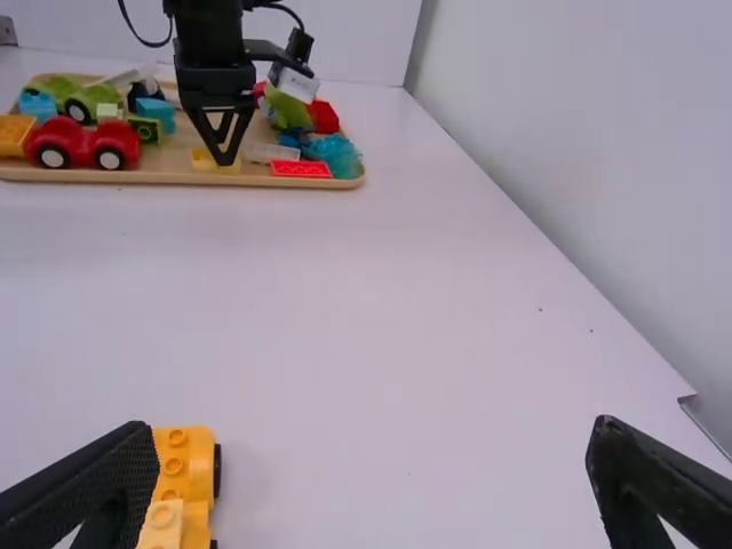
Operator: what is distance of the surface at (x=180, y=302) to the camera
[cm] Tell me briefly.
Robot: The camera is separated from the surface at (x=180, y=302) by 33.6 cm.
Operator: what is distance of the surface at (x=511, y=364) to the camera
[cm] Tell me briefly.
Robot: The camera is separated from the surface at (x=511, y=364) by 35.7 cm.
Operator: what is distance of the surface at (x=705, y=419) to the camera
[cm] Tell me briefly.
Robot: The camera is separated from the surface at (x=705, y=419) by 38.5 cm.
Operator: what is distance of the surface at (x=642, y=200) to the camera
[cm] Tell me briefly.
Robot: The camera is separated from the surface at (x=642, y=200) by 43.8 cm.
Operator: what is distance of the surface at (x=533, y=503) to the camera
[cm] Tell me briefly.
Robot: The camera is separated from the surface at (x=533, y=503) by 26.9 cm.
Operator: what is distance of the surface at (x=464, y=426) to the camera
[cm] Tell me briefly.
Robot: The camera is separated from the surface at (x=464, y=426) by 30.2 cm.
